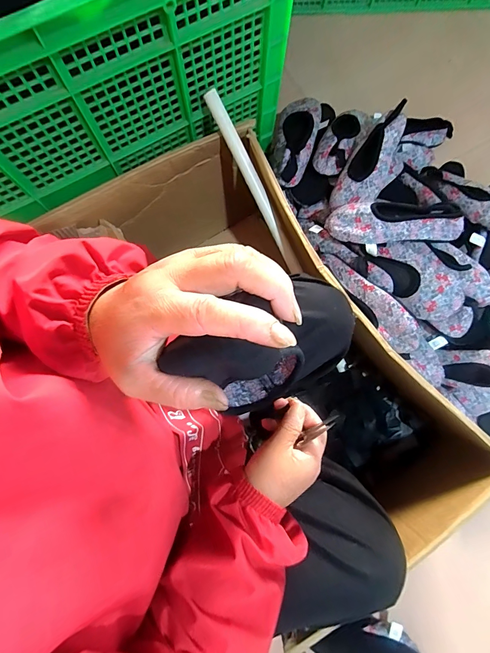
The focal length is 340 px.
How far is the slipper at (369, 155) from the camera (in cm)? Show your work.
Edge pixels: (407, 118), (331, 211)
Physical size across the view ≈ 25.3 cm
Size in pixels = √((407 - 331)² + (211 - 118)²) = 120 px
Distance from the camera = focal length · physical size / size in pixels = 340 · 25.3 / 120 = 71.7 cm
